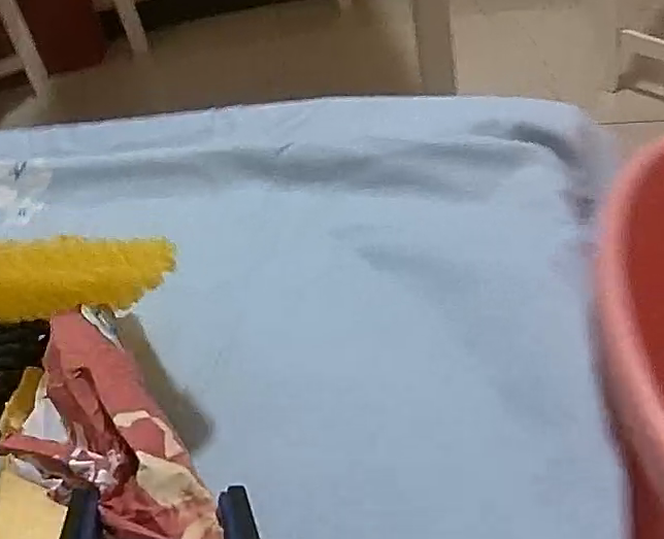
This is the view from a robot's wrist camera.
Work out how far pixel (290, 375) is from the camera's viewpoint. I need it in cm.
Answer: approximately 19.9 cm
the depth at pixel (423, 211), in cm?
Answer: approximately 24.7 cm
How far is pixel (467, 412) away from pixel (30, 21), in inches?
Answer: approximately 69.4 in
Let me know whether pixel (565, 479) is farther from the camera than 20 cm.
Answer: nope
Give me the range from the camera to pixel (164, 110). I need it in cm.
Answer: approximately 139.4 cm
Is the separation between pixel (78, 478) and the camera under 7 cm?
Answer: nope
